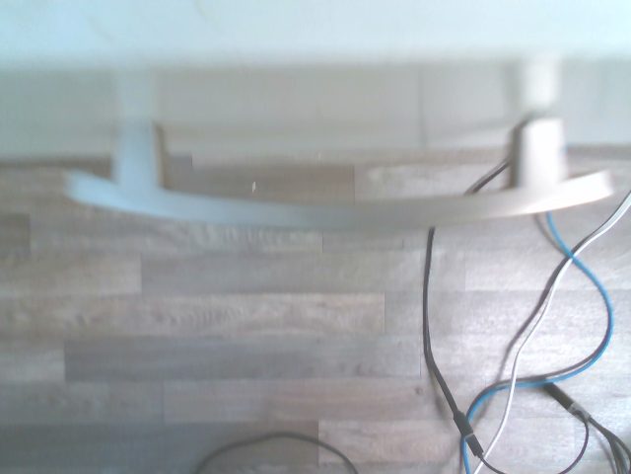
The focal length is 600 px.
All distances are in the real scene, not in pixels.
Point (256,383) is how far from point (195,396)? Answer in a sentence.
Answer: In the real scene, point (195,396) and point (256,383) are separated by 9.3 cm, point to point.
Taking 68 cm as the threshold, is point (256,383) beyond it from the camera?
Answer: yes
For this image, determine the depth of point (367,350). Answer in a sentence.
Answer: Point (367,350) sits 89.7 cm from the camera.
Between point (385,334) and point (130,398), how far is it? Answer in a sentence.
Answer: As the crow flies, point (130,398) to point (385,334) is 39.2 cm.
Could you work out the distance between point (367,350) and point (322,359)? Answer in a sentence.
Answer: Between point (367,350) and point (322,359), the distance is 6.8 cm.
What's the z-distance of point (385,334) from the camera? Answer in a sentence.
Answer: Relative to the camera, point (385,334) sits at a depth of 89.8 cm.
